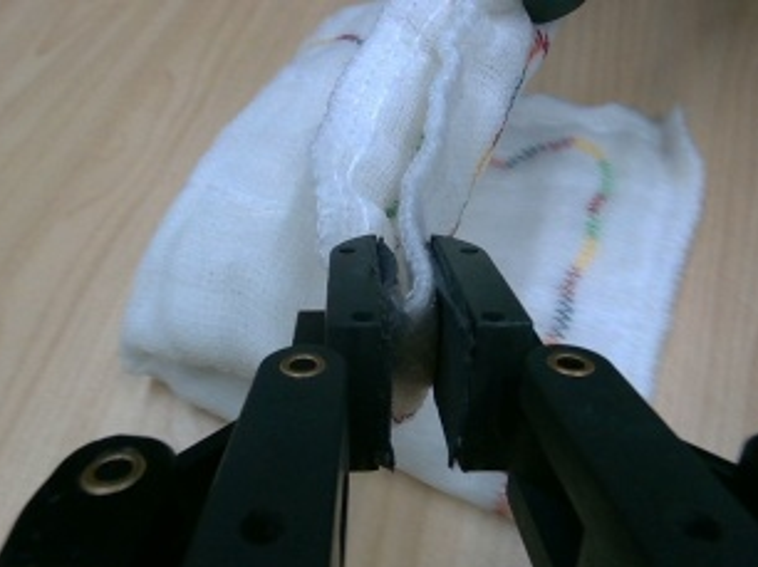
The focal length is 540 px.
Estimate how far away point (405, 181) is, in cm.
10.7
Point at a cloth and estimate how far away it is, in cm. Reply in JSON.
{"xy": [367, 149], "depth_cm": 10.5}
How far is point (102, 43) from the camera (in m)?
0.234
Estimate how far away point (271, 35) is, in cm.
23.2
